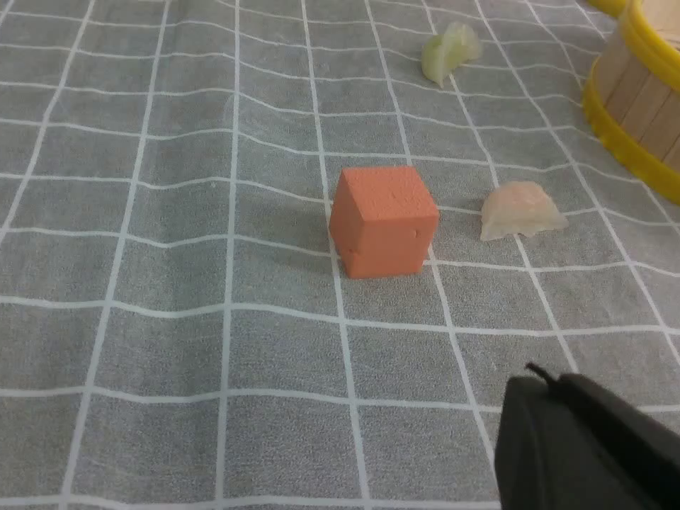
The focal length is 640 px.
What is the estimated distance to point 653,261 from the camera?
1.099 ft

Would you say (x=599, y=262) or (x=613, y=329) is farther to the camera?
(x=599, y=262)

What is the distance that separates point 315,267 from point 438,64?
211 millimetres

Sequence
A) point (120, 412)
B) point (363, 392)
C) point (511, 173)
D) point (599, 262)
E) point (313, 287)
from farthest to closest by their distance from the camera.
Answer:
1. point (511, 173)
2. point (599, 262)
3. point (313, 287)
4. point (363, 392)
5. point (120, 412)

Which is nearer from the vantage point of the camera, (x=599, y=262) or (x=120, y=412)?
(x=120, y=412)

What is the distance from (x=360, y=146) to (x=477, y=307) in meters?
0.120

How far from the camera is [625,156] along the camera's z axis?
0.383 meters

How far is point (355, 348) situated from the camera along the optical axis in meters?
0.258

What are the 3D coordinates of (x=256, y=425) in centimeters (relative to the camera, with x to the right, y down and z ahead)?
(-3.0, 6.0, 22.4)

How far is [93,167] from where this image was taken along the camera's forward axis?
304 millimetres

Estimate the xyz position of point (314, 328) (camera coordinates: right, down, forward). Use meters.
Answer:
(-0.010, 0.030, 0.260)

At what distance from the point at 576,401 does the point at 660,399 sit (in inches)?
7.58

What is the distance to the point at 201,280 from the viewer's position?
0.266 meters

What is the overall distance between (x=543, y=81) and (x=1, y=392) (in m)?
0.386

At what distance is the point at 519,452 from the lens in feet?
0.343

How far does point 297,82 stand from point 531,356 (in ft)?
0.722

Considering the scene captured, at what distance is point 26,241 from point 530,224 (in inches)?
9.50

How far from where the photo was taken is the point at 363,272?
0.935 feet

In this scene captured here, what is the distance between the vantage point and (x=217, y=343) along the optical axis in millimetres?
245

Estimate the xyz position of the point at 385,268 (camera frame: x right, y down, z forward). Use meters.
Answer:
(0.020, 0.006, 0.288)

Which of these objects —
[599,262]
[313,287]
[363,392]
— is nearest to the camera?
[363,392]

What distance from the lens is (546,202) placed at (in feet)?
1.102

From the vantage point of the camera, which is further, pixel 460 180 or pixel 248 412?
pixel 460 180
